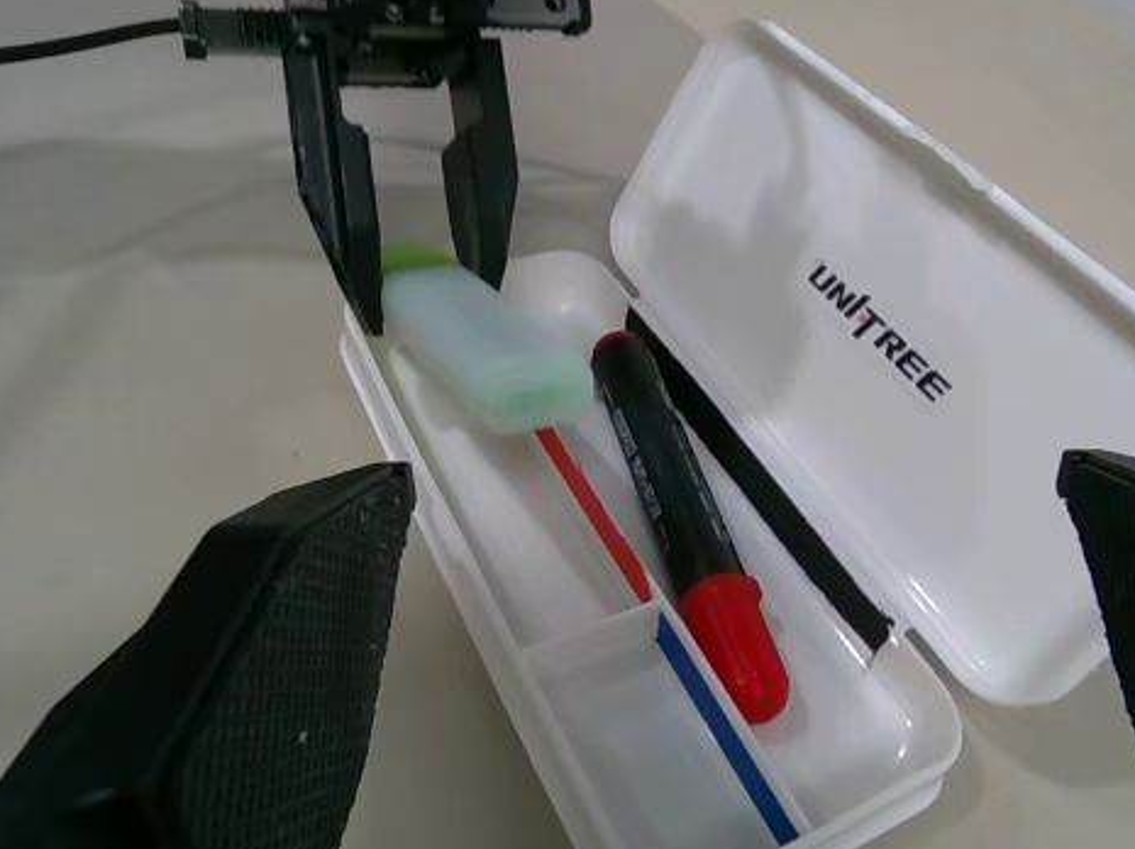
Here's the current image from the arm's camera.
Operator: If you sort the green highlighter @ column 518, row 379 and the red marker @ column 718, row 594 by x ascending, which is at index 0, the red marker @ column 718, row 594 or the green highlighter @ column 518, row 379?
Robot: the green highlighter
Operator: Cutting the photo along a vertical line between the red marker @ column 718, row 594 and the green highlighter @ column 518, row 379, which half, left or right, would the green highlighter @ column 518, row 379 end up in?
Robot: left
